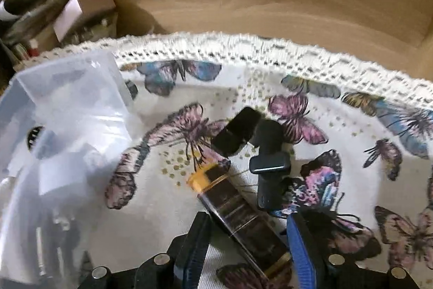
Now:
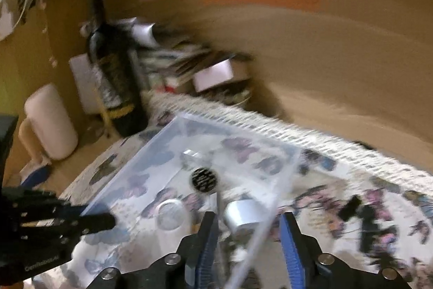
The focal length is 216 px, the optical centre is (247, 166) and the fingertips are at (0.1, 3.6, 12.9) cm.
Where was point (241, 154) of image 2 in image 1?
[94, 95]
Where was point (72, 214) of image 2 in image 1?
out of view
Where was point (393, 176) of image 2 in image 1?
[323, 74]
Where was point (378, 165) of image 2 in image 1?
[292, 59]
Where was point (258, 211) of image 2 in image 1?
[71, 169]
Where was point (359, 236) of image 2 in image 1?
[258, 179]
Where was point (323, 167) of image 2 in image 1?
[199, 78]
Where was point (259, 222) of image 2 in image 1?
[70, 185]
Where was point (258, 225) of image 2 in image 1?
[69, 188]
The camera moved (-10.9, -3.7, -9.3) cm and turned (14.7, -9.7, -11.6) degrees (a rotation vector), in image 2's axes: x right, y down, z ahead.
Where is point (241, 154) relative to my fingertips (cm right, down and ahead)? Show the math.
In image 1: (94, 95)
Lens distortion: too large to triangulate
Estimated depth: about 31.1 cm
Right of the camera = (x - centre x) * depth / focal length = (241 - 247) * 31.1 / 216 = -0.9 cm
Down from the camera = (y - centre y) * depth / focal length = (154 - 166) * 31.1 / 216 = -1.7 cm
Offset = (right, down, depth) - fingertips = (-0.9, -1.7, 31.1) - (0.1, 3.6, 12.9) = (-1.0, -5.3, 18.2) cm
Would the fingertips close on that exact spot? no
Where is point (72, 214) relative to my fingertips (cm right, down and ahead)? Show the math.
In image 1: out of view, so can't triangulate
Estimated depth: about 15.1 cm
Right of the camera: about -16.8 cm
Down from the camera: about 4.5 cm
Offset = (right, down, depth) - fingertips = (-16.8, 4.5, 15.1) - (0.1, 3.6, 12.9) = (-16.9, 0.9, 2.2) cm
Would the fingertips close on that exact spot? no
